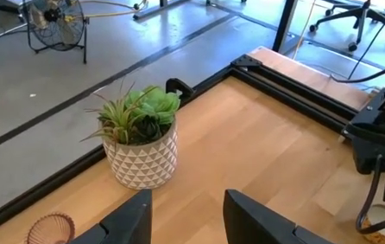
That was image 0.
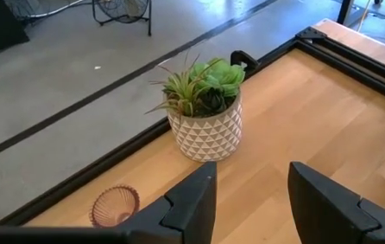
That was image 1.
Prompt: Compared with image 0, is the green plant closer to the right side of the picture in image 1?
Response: yes

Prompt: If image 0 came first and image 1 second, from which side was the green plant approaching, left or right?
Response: left

